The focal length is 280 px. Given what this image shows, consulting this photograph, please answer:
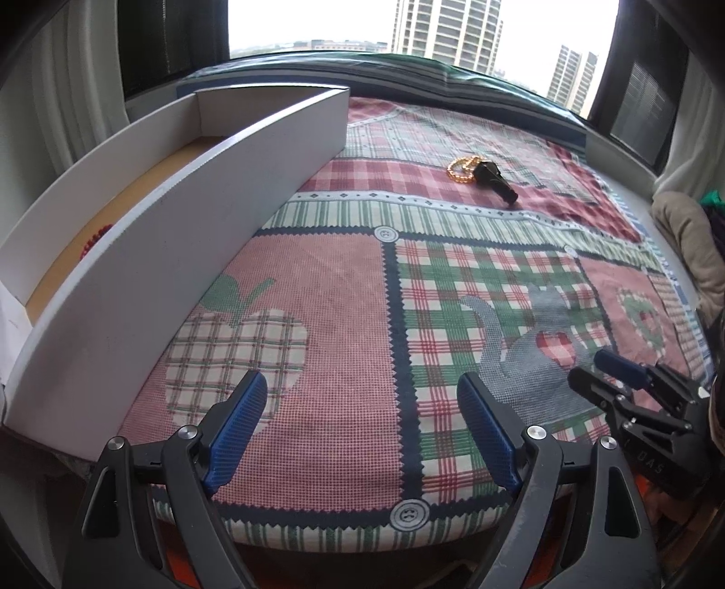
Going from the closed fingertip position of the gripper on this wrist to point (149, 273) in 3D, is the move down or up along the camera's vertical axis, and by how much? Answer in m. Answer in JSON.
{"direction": "up", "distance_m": 0.052}

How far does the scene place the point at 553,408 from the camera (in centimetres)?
16.7

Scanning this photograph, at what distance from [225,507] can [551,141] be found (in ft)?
3.289

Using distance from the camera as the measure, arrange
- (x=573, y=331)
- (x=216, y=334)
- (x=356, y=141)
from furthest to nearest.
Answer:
(x=356, y=141), (x=573, y=331), (x=216, y=334)

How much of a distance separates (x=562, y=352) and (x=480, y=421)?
17.5cm

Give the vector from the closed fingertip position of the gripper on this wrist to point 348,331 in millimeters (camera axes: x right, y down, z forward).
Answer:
(-8, -12, 73)

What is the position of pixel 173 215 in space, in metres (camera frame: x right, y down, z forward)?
(-0.122, -0.055, 0.147)

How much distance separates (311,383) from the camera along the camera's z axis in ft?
0.575

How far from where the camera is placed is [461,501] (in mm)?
129

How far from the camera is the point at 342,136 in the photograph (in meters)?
0.362

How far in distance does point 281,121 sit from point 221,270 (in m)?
0.149

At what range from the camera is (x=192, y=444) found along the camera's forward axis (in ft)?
0.208

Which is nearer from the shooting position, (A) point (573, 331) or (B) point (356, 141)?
(A) point (573, 331)

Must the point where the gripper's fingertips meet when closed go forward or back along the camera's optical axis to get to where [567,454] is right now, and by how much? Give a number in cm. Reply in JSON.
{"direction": "back", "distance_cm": 7.2}

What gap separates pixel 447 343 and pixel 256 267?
16.9 centimetres

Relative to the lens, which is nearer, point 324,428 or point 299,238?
point 324,428

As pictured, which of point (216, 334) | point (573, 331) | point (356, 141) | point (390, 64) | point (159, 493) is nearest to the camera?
point (159, 493)

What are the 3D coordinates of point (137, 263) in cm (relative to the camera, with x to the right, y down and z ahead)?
(-13.6, -2.2, 13.0)

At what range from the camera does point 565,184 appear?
0.424m

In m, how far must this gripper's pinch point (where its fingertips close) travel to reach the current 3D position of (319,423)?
0.053

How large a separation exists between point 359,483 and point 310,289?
14.6 centimetres

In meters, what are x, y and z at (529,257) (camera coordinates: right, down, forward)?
(0.189, -0.048, 0.271)

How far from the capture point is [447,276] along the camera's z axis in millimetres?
244

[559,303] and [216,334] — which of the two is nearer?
[216,334]

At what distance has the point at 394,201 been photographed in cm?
30.1

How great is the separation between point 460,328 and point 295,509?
17.5 centimetres

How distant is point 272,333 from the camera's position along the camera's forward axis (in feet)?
0.635
